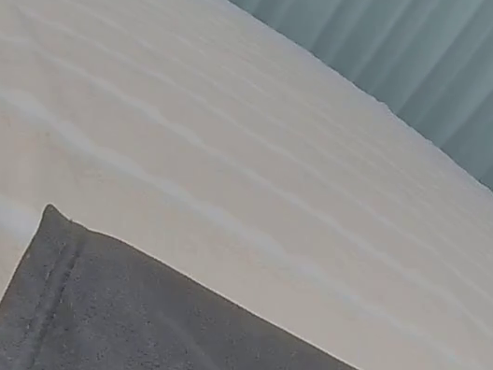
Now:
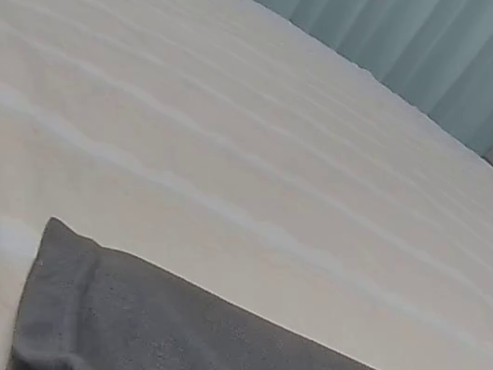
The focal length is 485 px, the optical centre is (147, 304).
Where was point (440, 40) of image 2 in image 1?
[459, 77]
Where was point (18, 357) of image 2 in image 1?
[7, 311]
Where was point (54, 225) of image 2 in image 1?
[50, 211]
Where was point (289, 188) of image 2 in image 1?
[280, 201]
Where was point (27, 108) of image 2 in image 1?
[40, 114]
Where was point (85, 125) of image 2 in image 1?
[91, 132]
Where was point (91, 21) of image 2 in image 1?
[109, 42]
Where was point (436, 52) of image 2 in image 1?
[455, 89]
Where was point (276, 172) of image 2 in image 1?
[270, 186]
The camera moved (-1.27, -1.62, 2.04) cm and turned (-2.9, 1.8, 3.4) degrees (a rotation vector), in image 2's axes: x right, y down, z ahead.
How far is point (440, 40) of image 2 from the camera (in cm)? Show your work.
Same point in image 1: (459, 77)
Lens distortion: too large to triangulate
Depth ≈ 128.8 cm
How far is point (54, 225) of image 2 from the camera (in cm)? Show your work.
Same point in image 1: (50, 211)
Lens distortion: small
Corrected for the turn = (50, 211) rotated by (2.9, -1.8, -3.4) degrees = (27, 191)
Parallax in y = 191 − 225 = -34 px
Pixels from centre = 191 − 304 = -113 px
Depth = (focal length × move down − pixels from centre × move ahead) / parallax = (485 × (-1.62) − (-113) × 2.04) / (-34) = (-785.7 − (-230.52)) / (-34) = -555.18 / (-34) = 16.3 cm
